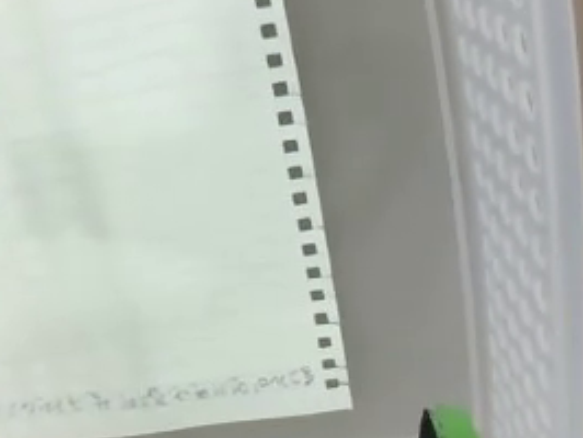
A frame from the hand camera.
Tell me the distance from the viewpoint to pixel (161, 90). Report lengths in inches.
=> roughly 8.7 in
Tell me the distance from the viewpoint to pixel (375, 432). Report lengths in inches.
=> roughly 10.9 in
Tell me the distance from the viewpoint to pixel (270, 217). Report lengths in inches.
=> roughly 9.4 in
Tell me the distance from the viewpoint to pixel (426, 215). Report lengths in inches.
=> roughly 9.5 in
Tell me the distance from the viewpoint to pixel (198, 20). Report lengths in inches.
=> roughly 8.3 in
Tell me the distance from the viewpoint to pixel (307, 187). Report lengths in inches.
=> roughly 9.2 in
